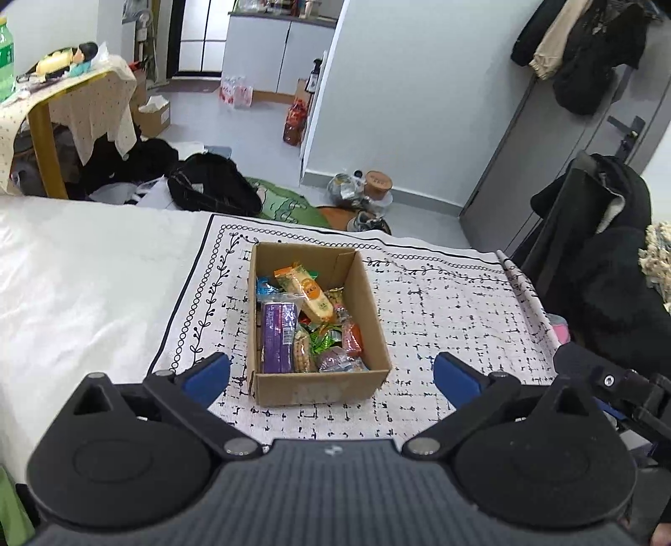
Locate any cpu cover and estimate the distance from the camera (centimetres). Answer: not in frame
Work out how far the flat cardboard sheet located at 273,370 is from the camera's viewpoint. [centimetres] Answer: no flat cardboard sheet visible
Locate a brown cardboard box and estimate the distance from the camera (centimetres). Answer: 369,307, 39.3 cm
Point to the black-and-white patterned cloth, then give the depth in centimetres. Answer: 453,319, 51.5 cm
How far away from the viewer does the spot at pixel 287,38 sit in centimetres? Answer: 176.8 cm
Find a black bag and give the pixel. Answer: 210,185
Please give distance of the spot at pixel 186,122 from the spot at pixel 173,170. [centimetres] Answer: 102.6 cm
